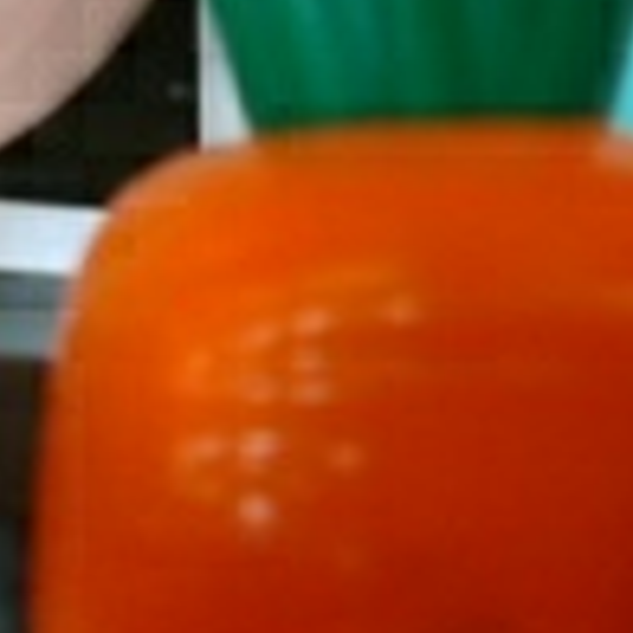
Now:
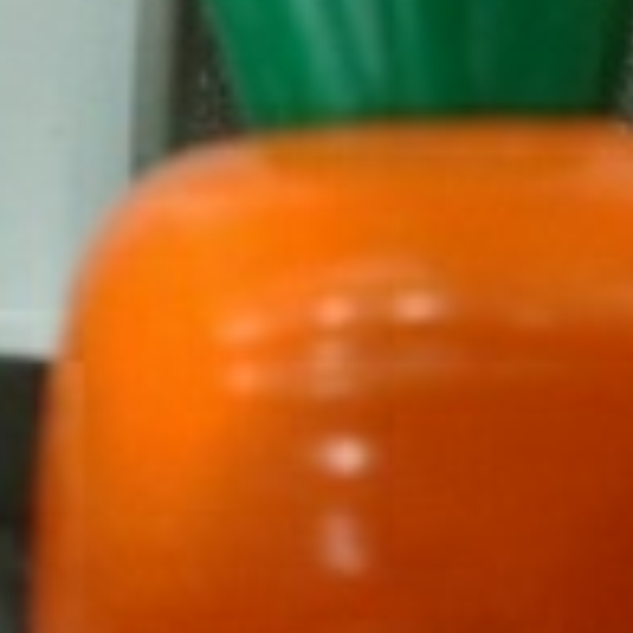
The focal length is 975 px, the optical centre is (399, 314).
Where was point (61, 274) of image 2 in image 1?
out of view
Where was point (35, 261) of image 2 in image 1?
out of view
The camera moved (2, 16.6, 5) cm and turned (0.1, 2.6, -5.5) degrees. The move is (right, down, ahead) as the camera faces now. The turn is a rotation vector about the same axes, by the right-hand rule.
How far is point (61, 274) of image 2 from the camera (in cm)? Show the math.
Match in image 1: out of view, so can't triangulate
Depth ≈ 26.6 cm
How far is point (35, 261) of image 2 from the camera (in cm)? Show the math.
Match in image 1: out of view, so can't triangulate
Depth ≈ 26.4 cm
